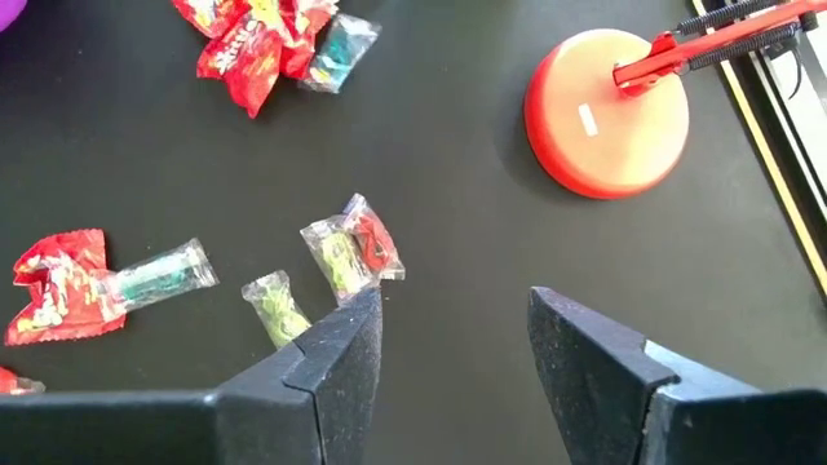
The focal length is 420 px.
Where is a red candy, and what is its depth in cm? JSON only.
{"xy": [61, 264], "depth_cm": 28.6}
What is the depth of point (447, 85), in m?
0.36
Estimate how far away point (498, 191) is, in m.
0.36
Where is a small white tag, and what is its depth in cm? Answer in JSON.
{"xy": [584, 109], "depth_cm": 35.0}
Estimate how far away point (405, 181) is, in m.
0.35
